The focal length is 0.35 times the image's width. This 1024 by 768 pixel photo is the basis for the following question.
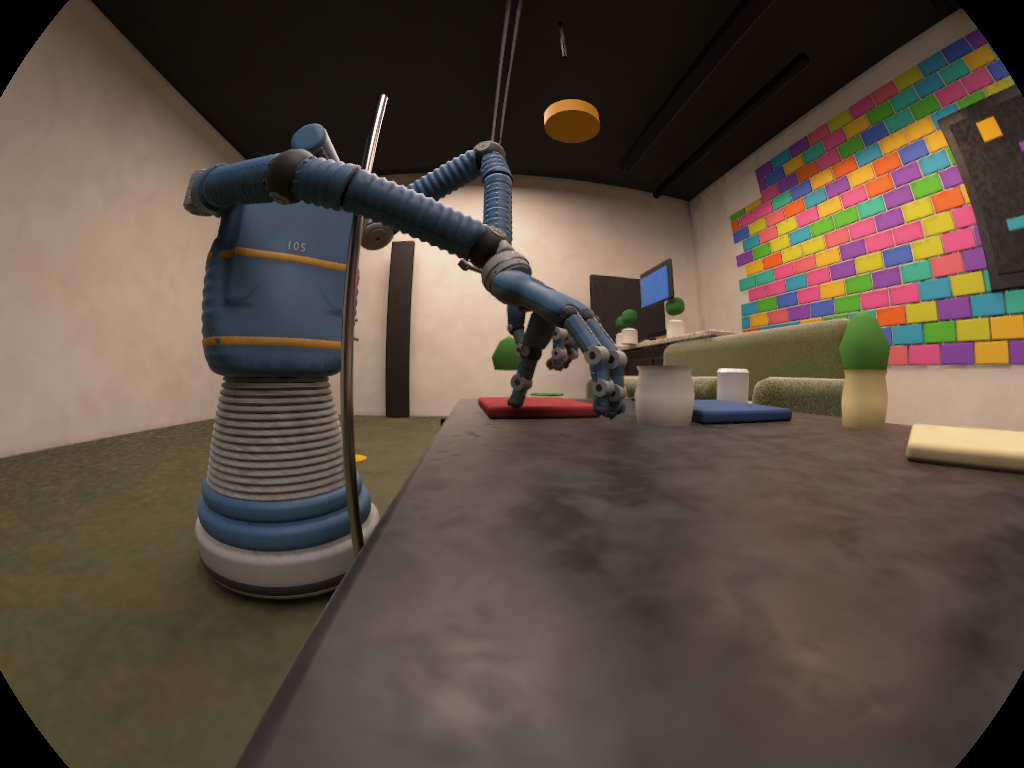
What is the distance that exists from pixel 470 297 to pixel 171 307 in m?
3.906

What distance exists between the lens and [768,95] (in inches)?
79.19

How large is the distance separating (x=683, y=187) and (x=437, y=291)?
428.9 cm

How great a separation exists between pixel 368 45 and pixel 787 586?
160.09 inches

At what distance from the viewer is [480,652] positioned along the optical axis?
0.267 ft

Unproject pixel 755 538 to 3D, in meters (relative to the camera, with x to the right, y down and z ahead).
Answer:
(0.122, 0.077, 0.136)

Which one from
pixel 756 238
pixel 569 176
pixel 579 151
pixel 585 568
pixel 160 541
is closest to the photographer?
pixel 585 568

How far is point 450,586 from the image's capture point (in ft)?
0.386

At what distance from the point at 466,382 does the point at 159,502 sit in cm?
401.4

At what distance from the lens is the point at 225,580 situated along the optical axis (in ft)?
1.833

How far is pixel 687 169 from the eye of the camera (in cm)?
380.0

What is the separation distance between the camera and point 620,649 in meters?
0.080

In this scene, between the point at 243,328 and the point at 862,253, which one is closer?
the point at 243,328

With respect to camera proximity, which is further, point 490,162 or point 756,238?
point 756,238

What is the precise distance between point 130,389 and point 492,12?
15.729 ft

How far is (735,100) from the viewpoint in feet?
8.100

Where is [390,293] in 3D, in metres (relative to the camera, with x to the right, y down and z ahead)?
(-1.611, -1.200, 4.399)

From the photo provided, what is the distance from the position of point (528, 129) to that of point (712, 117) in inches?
91.05

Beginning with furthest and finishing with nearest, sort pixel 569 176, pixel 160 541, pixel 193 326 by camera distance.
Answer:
pixel 569 176 → pixel 193 326 → pixel 160 541

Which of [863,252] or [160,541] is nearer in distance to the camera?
[160,541]

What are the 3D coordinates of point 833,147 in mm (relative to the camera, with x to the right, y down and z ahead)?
(3421, -2516, 2010)

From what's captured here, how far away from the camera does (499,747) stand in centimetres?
4.7

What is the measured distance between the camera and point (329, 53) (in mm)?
2004
